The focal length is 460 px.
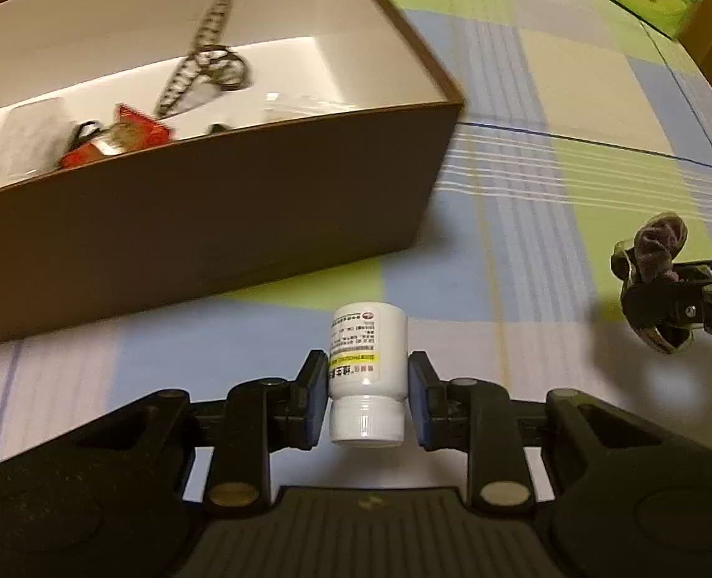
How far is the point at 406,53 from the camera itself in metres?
0.23

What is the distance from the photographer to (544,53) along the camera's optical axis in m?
0.43

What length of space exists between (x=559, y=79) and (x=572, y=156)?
11.5 cm

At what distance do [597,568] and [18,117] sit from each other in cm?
42.6

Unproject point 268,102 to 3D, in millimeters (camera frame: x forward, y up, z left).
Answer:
(333, 142, 68)

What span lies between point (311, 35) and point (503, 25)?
22.4cm

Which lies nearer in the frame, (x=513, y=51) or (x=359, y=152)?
(x=359, y=152)

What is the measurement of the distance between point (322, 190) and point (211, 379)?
12.0cm

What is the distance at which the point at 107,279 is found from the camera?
0.22 m

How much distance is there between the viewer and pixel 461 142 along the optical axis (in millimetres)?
349

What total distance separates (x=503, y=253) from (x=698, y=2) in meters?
0.56

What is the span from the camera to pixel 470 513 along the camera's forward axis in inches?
2.36

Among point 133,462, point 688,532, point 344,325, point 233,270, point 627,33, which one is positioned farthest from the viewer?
point 627,33

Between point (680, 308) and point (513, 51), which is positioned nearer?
point (680, 308)

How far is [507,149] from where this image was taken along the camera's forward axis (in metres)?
0.35

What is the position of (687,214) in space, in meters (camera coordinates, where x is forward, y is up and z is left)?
(0.338, 0.061, -0.300)

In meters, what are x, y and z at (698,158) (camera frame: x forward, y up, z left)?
(0.377, 0.130, -0.361)

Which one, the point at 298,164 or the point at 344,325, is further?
the point at 298,164

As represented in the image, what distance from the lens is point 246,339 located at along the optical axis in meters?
0.26

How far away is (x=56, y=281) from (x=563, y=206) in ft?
1.12

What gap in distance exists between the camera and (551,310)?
0.28m

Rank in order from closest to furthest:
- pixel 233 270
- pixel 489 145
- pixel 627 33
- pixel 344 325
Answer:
pixel 344 325, pixel 233 270, pixel 489 145, pixel 627 33

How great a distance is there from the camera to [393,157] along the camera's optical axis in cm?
21.1
